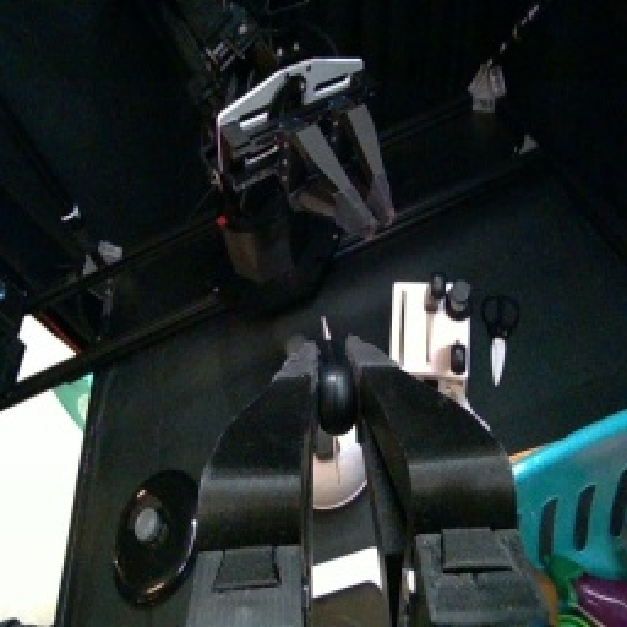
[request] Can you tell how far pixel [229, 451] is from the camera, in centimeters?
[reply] It's roughly 8.0 cm from the lens.
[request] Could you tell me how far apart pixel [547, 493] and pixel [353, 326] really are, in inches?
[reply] 11.9 in
